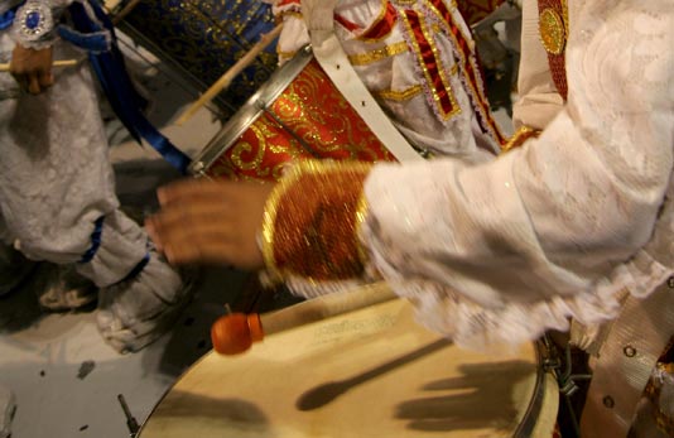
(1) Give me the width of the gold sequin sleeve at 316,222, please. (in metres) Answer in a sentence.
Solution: The width across the gold sequin sleeve at 316,222 works out to 0.10 m.
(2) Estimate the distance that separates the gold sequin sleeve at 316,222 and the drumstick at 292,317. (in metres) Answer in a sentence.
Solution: The direct distance between the gold sequin sleeve at 316,222 and the drumstick at 292,317 works out to 0.27 m.
